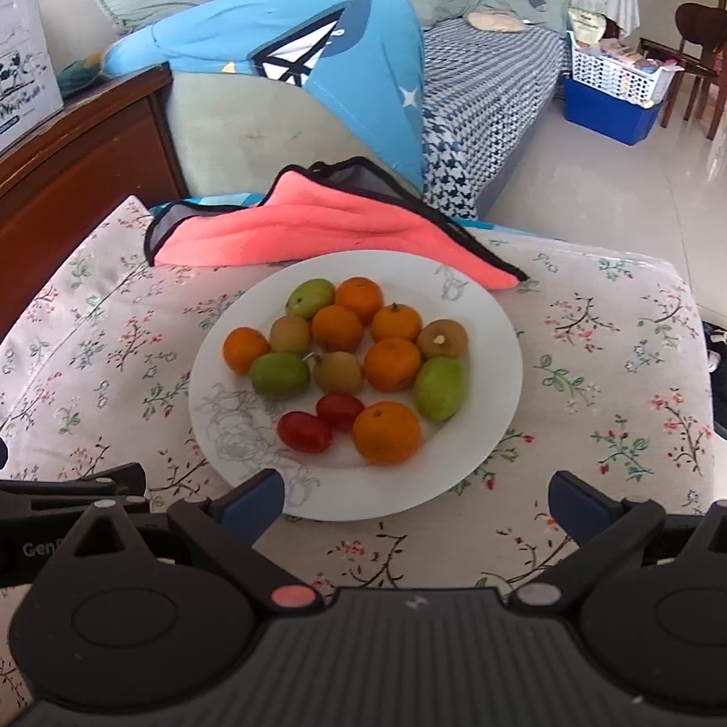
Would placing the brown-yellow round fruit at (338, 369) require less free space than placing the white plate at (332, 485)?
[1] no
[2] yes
2
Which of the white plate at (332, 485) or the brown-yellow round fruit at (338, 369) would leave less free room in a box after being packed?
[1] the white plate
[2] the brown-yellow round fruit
1
